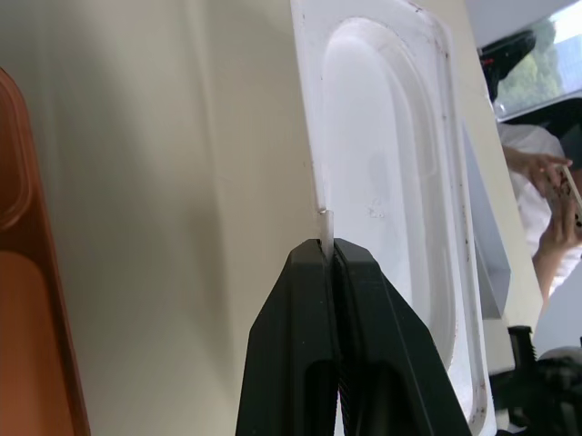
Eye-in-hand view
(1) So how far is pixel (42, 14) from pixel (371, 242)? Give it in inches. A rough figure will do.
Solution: ~5 in
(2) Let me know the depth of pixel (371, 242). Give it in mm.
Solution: ~146 mm
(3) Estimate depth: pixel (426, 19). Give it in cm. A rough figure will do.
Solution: ~17 cm
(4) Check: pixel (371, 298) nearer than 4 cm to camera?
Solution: No
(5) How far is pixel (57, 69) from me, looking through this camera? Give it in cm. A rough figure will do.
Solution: ~11 cm
